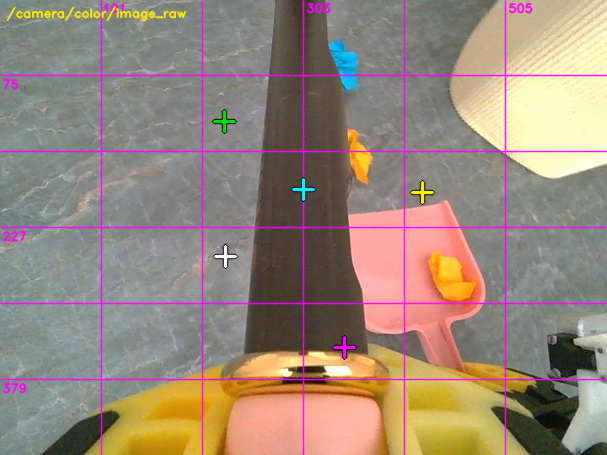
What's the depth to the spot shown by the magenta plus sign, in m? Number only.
0.065
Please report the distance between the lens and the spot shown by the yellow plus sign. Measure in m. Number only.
0.413
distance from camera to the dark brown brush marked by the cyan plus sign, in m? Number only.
0.080
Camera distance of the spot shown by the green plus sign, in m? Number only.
0.375
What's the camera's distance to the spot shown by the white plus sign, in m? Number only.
0.346
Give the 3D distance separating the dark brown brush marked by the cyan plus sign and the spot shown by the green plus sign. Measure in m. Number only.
0.320
